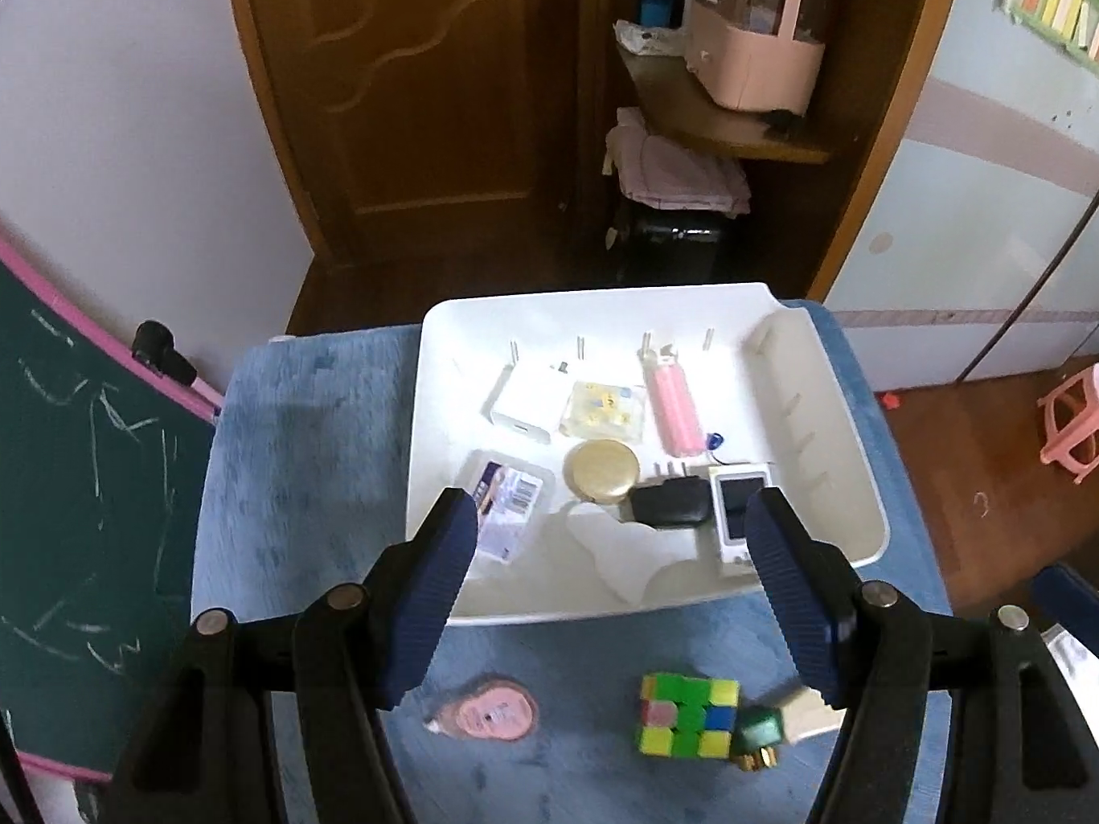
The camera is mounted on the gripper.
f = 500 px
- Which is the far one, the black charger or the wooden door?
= wooden door
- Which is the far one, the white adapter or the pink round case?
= white adapter
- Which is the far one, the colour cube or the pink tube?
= pink tube
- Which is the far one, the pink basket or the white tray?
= pink basket
